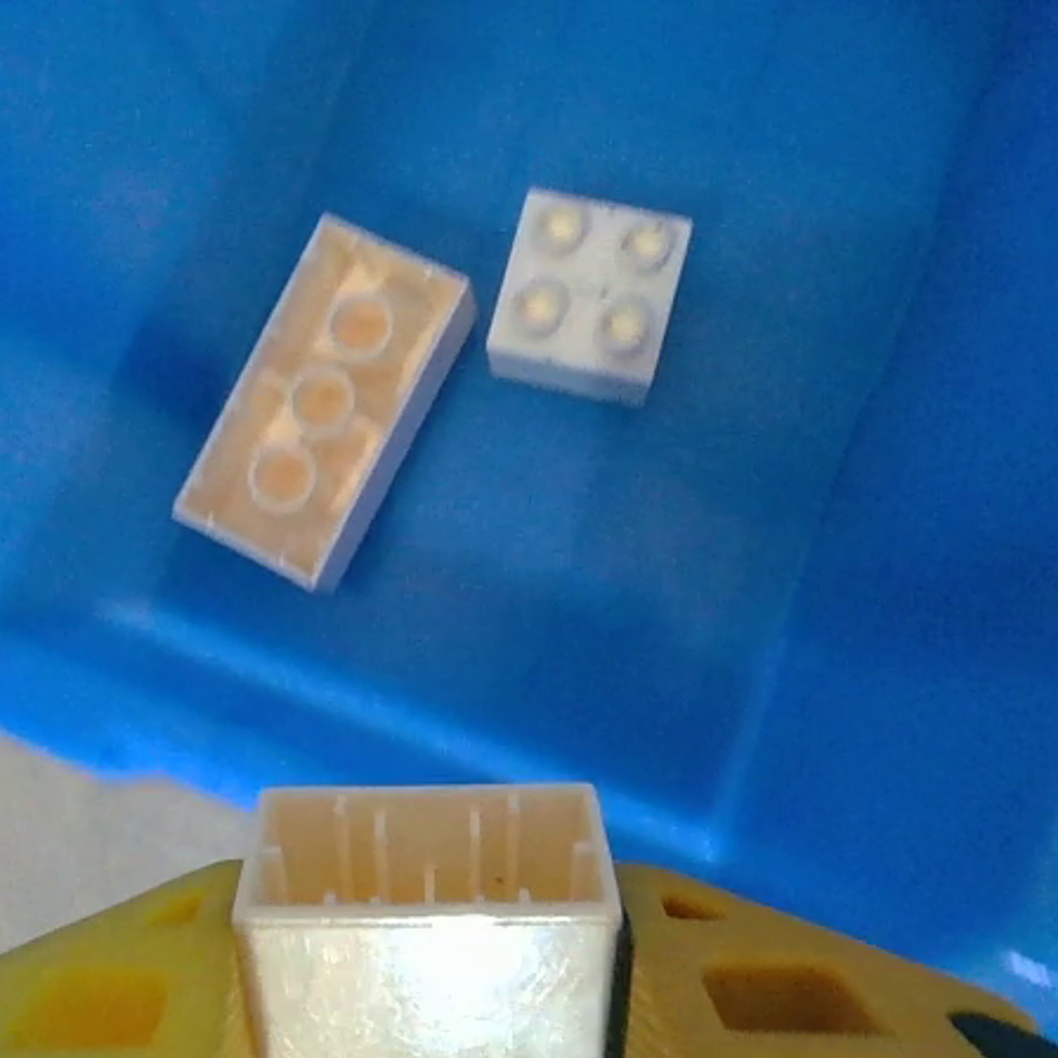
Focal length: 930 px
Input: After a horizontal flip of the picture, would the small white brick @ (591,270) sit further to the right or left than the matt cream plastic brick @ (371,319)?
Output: left
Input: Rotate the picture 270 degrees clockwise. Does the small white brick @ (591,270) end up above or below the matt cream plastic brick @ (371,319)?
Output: above
